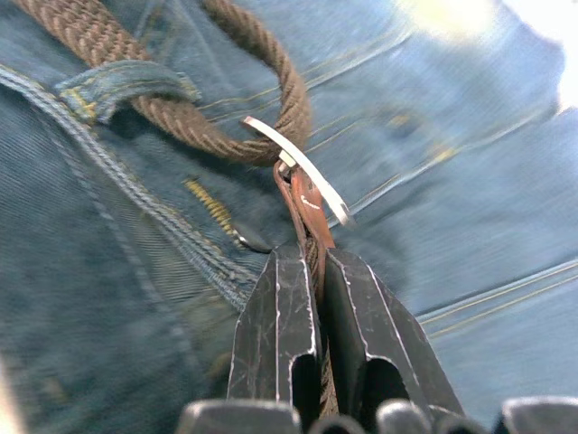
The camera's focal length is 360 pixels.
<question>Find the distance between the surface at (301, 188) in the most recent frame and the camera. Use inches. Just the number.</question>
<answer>3.8</answer>
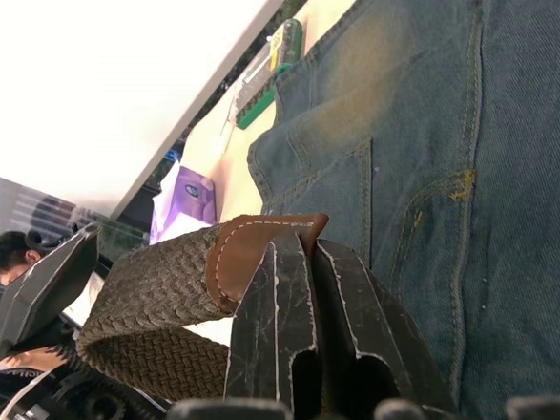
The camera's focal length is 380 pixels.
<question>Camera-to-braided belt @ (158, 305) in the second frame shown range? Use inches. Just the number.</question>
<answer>4.7</answer>
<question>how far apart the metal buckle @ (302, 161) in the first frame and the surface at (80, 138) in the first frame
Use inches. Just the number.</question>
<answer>2.7</answer>
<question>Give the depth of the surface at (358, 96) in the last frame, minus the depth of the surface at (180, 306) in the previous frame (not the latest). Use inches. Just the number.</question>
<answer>8.9</answer>
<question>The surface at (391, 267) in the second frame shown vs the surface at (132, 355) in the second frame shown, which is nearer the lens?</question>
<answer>surface at (132, 355) in the second frame shown</answer>
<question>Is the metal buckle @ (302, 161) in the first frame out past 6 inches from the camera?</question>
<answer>No.</answer>
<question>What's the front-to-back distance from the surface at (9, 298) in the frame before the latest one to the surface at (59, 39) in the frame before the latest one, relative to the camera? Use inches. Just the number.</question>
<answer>0.8</answer>
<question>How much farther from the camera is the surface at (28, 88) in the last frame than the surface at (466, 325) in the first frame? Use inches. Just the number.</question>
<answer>30.1</answer>
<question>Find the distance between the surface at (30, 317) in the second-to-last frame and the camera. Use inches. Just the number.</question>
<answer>3.8</answer>
